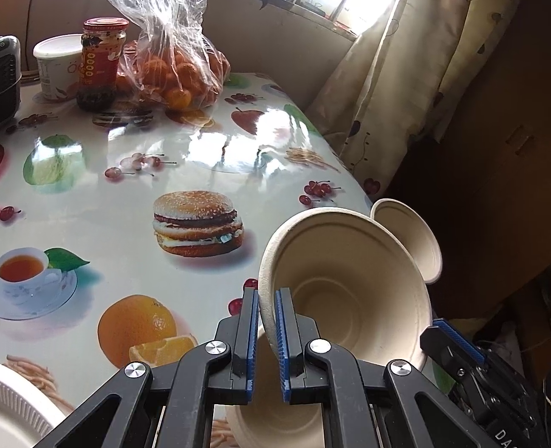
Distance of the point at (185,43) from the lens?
325 millimeters.

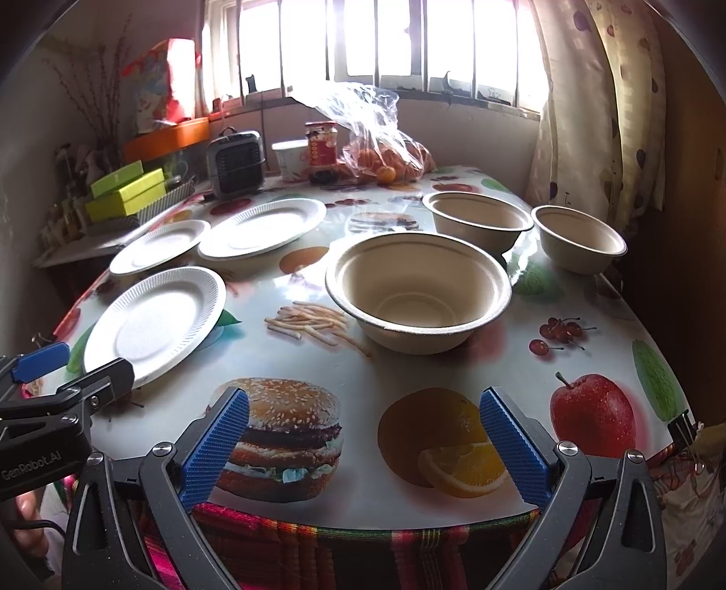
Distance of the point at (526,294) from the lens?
241 millimeters.

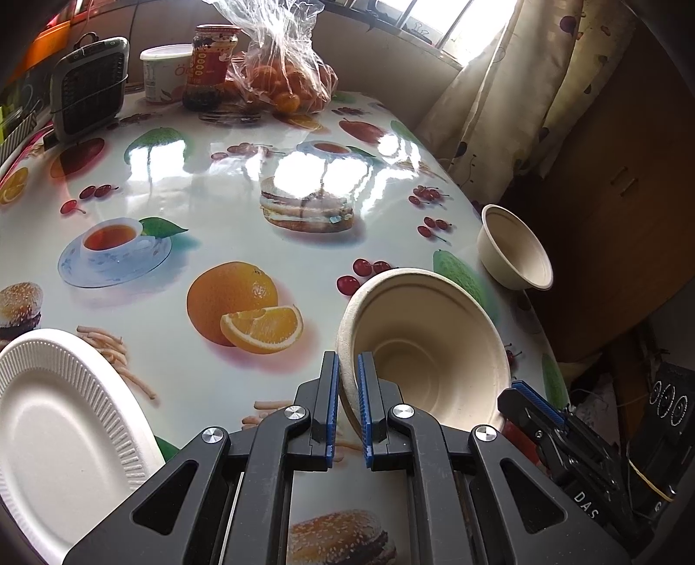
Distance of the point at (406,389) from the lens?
183 millimeters.

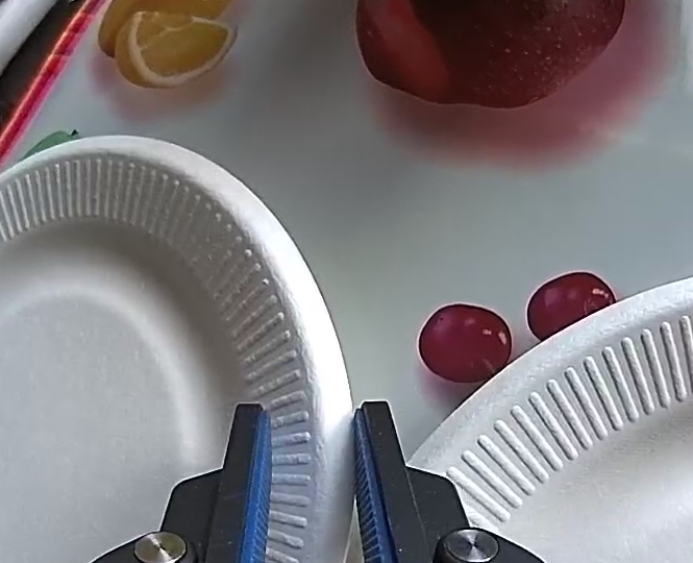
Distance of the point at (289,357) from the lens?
130 millimeters.

